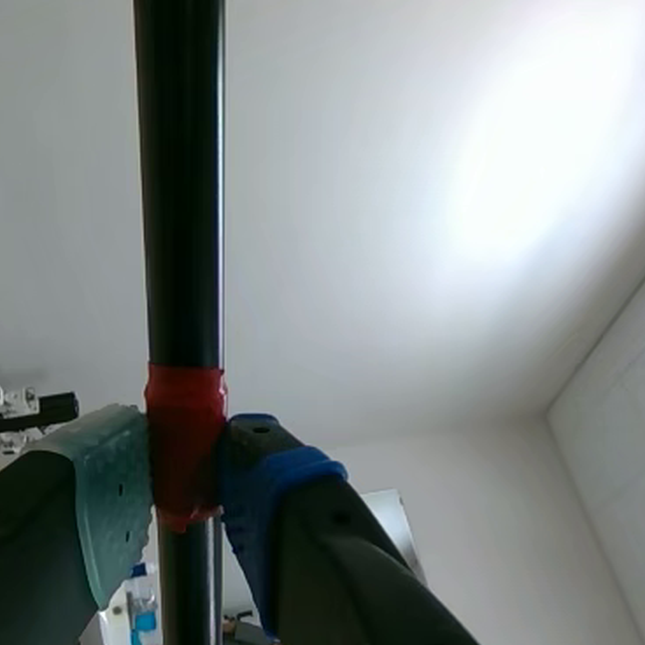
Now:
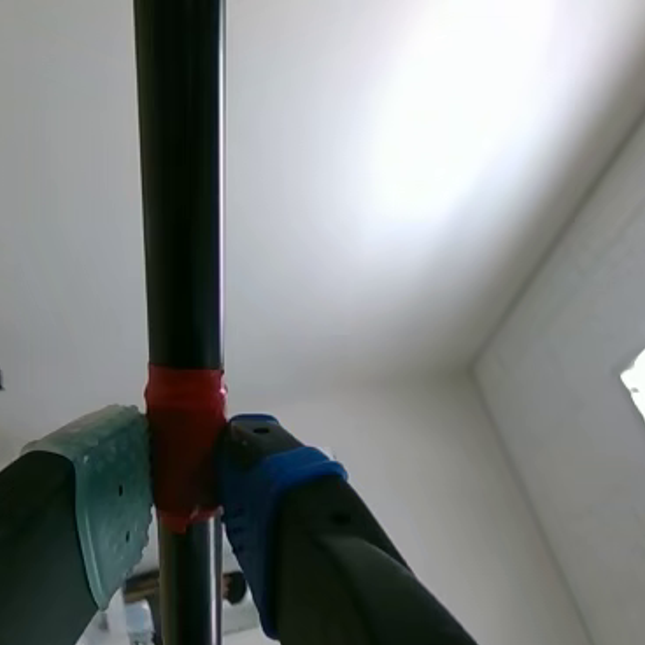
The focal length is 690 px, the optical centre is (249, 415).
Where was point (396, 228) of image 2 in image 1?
[471, 273]
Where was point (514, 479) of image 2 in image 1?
[589, 531]
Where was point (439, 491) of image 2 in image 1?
[509, 540]
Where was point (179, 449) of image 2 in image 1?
moved
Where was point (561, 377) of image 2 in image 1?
[641, 427]
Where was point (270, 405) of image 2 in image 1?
[338, 446]
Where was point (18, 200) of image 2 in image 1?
[104, 241]
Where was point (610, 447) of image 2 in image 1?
out of view
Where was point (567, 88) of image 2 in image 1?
out of view
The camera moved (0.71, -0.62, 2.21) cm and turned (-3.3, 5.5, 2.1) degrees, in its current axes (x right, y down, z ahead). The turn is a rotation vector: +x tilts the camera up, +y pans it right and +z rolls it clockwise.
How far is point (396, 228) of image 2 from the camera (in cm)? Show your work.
In image 1: (471, 273)
Lens distortion: small
Without the rotation = (471, 273) rotated by (3.3, -5.5, -2.1) degrees = (396, 228)
Disparity in x = 396 - 396 = 0 px, too small to triangulate
Estimated depth ≈ 195.0 cm
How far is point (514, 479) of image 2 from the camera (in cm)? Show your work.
In image 1: (589, 531)
Lens distortion: small
Without the rotation = (589, 531) rotated by (3.3, -5.5, -2.1) degrees = (511, 476)
Disparity in x = 511 - 514 = -3 px, too small to triangulate
Estimated depth ≈ 279.6 cm
